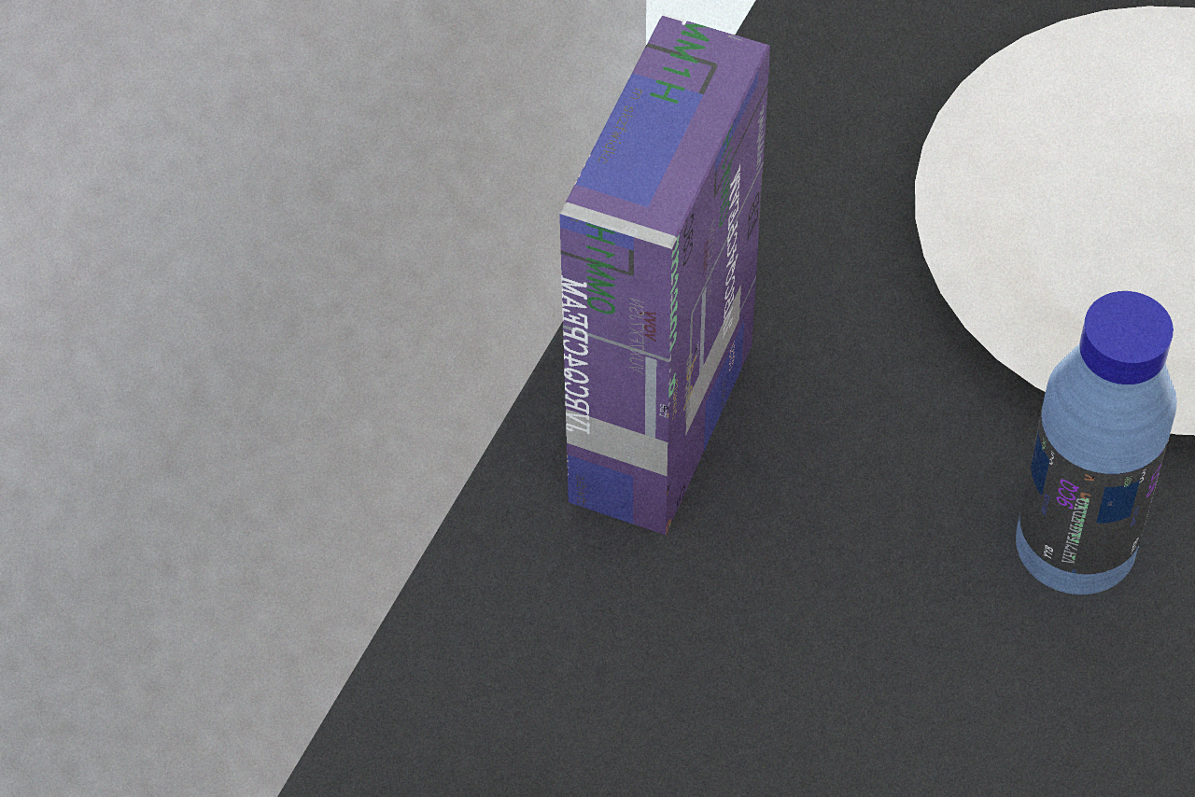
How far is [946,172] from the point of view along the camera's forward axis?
47.15 inches

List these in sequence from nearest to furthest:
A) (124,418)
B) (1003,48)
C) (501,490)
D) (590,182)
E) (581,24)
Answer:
(590,182) → (501,490) → (1003,48) → (124,418) → (581,24)

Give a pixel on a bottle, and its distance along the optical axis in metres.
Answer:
[1099, 448], 1.024 metres

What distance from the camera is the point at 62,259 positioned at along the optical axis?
127.3 cm

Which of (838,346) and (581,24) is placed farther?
(581,24)

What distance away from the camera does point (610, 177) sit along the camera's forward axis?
986 mm

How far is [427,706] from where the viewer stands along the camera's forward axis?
1081 millimetres

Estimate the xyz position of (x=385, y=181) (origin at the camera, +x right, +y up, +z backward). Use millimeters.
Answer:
(-115, 118, -1605)

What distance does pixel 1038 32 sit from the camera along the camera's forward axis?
1235 mm

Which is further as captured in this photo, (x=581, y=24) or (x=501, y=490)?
(x=581, y=24)

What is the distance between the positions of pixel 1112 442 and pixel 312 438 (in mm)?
712

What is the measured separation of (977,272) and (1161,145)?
0.110m

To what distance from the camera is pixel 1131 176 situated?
1210mm

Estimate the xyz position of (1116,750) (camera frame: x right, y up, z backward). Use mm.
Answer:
(188, -127, -1069)

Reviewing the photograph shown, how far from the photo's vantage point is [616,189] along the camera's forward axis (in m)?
0.983

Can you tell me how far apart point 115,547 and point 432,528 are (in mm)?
497

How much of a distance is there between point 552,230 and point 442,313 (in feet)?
0.557

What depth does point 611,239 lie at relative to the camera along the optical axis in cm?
97.9
